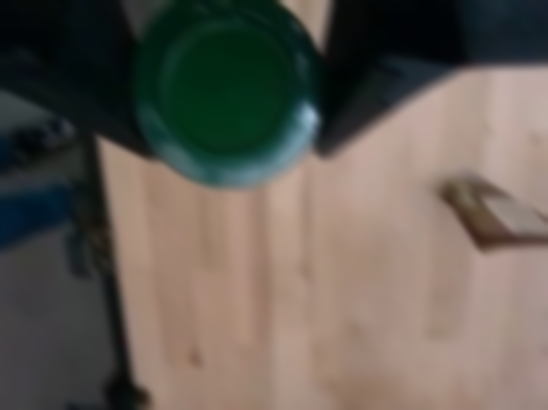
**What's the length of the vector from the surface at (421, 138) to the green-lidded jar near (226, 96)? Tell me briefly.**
approx 35.4 cm

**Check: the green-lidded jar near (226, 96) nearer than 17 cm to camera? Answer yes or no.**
Yes.

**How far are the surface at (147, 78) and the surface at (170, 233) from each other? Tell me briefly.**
Approximately 36.8 cm.

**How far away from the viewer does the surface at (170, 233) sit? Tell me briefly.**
Depth: 43.2 cm.

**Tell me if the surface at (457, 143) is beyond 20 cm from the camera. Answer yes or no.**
Yes.

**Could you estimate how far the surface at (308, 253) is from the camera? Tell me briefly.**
About 43.0 cm.

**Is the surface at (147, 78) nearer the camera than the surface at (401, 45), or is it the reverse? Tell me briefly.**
Should be the surface at (401, 45).

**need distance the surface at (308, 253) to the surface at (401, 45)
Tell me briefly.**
approx 38.9 cm

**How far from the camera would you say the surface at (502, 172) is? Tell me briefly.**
39.5 cm, roughly.

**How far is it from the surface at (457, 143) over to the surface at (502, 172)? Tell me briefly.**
Roughly 6.0 cm in a straight line.

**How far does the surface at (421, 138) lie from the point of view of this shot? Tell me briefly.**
Estimated at 39.0 cm.

